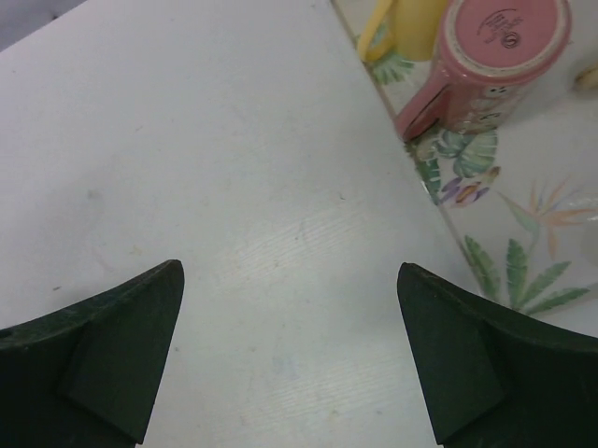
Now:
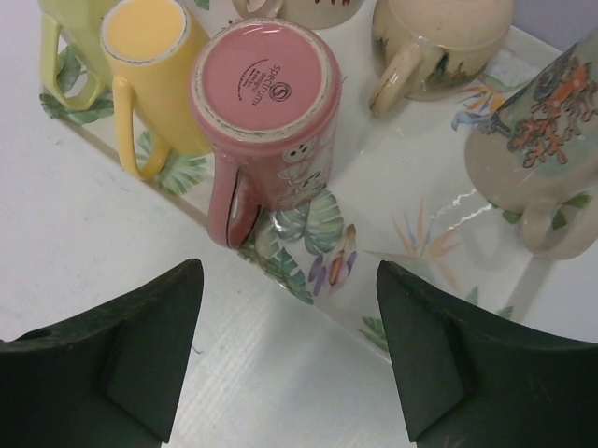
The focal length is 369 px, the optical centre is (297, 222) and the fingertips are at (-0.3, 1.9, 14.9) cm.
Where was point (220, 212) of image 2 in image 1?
[413, 112]
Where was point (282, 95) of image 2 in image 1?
[510, 43]
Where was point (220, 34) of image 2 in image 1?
out of view
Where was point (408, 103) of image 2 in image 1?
out of view
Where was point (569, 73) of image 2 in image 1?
out of view
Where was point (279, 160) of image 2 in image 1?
[479, 91]
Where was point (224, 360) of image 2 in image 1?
[356, 211]
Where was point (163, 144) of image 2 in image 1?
[392, 40]
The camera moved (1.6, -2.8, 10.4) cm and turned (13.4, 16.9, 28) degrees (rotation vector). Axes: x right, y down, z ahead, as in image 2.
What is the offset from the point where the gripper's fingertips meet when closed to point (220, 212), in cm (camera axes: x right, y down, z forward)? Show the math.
Same point in image 1: (413, 112)
Lens distortion: small
Without the rotation = (413, 112) rotated by (-13.4, -16.9, -28) degrees = (262, 188)
Shift in x = 262 - 220 = 42 px
Pixels from centre = 262 - 297 = -35 px
Depth = (focal length * move right - pixels from centre * move ahead) / shift = (369 * 1.6 - (-35) * 10.4) / 42 = (590.4 - (-364)) / 42 = 954.4 / 42 = 22.7 cm
Right of the camera = (x - centre x) * depth / focal length = (220 - 297) * 22.7 / 369 = -4.7 cm
Down from the camera = (y - centre y) * depth / focal length = (212 - 222) * 22.7 / 369 = -0.6 cm
From the fingertips = (right, down, depth) - fingertips = (-4.7, -0.6, 22.7) - (-0.3, 1.9, 14.9) = (-4.4, -2.5, 7.8) cm
Between the fingers? no
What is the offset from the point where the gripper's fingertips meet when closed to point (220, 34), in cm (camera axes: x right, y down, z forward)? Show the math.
Same point in image 1: out of view, so can't triangulate
Depth: about 20.0 cm
Right of the camera = (x - centre x) * depth / focal length = (220 - 297) * 20.0 / 369 = -4.2 cm
Down from the camera = (y - centre y) * depth / focal length = (34 - 222) * 20.0 / 369 = -10.2 cm
From the fingertips = (right, down, depth) - fingertips = (-4.2, -10.2, 20.0) - (-0.3, 1.9, 14.9) = (-3.9, -12.1, 5.1) cm
Between the fingers? no
